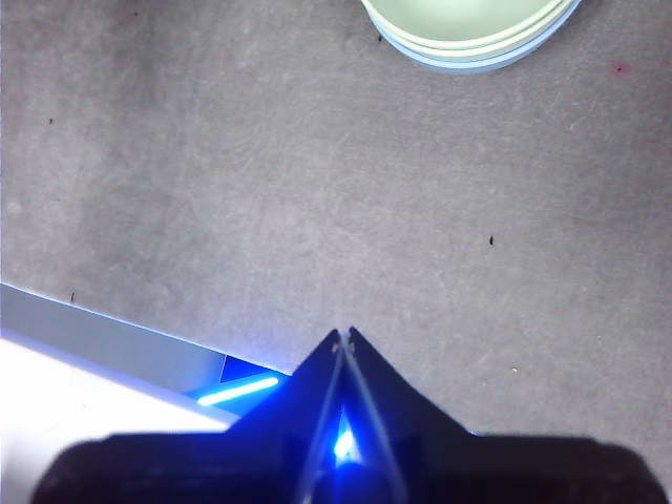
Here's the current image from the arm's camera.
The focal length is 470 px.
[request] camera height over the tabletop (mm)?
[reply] about 337 mm
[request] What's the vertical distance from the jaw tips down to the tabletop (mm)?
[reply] about 207 mm
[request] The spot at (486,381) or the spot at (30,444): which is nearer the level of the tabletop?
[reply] the spot at (486,381)
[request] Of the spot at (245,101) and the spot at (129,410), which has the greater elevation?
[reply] the spot at (129,410)
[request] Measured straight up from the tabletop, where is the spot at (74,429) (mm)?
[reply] about 50 mm
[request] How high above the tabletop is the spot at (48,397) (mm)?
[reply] about 52 mm
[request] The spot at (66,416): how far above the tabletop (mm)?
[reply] about 51 mm
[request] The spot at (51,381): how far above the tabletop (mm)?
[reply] about 53 mm
